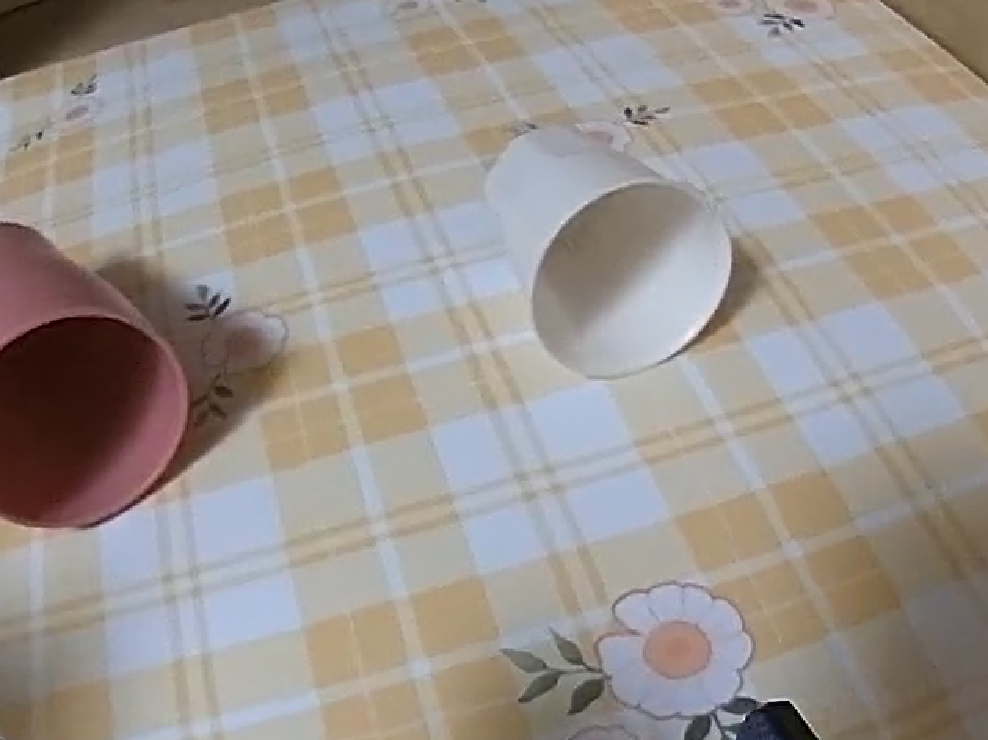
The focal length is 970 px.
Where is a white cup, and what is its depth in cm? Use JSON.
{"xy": [618, 257], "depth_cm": 29.4}
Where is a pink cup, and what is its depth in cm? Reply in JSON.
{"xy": [61, 400], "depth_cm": 32.0}
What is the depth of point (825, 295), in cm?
30.1
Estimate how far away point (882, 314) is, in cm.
29.2
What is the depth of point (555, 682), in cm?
23.8
